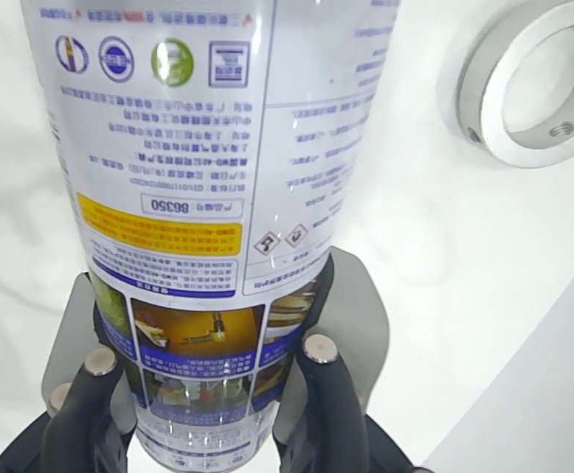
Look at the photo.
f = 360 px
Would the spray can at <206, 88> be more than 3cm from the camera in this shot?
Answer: Yep
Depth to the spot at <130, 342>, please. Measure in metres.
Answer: 0.08
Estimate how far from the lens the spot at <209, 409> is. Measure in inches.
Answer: 4
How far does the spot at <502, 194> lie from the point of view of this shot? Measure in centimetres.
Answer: 16
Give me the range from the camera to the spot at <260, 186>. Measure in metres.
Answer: 0.06
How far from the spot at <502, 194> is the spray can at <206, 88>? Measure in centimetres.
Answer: 15
